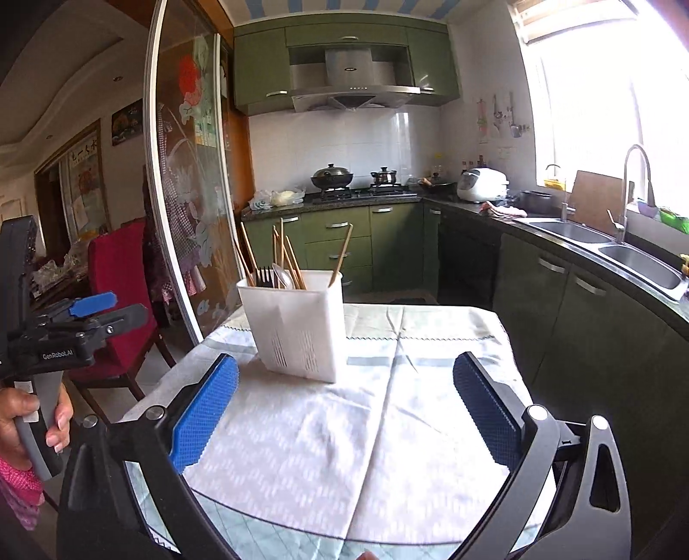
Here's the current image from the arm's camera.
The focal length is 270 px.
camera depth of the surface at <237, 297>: 154 cm
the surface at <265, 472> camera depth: 24 cm
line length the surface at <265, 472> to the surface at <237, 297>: 142 cm
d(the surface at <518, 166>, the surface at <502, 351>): 154 cm
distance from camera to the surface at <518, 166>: 131 cm
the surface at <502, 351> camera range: 38 cm
